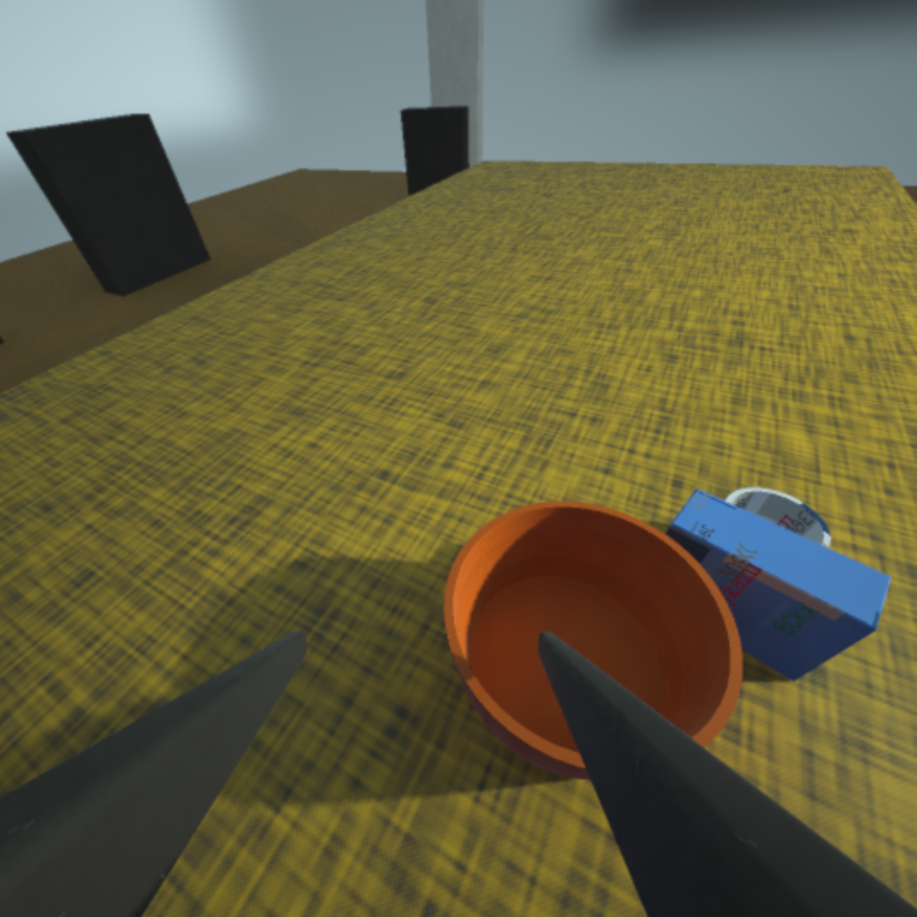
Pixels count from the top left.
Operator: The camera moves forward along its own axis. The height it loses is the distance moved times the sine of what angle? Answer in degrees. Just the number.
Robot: 43
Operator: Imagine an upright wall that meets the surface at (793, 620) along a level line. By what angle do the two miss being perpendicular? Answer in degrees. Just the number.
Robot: 90
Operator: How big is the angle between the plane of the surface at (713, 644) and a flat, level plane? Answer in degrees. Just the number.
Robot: 86
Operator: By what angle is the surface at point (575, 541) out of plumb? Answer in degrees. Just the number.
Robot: 7
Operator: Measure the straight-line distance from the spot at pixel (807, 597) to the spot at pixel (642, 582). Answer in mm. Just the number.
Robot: 66
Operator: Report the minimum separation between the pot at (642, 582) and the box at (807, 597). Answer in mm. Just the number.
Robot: 9
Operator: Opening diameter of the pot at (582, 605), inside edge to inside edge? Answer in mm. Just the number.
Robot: 114
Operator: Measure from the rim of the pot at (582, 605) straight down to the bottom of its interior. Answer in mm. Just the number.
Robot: 58
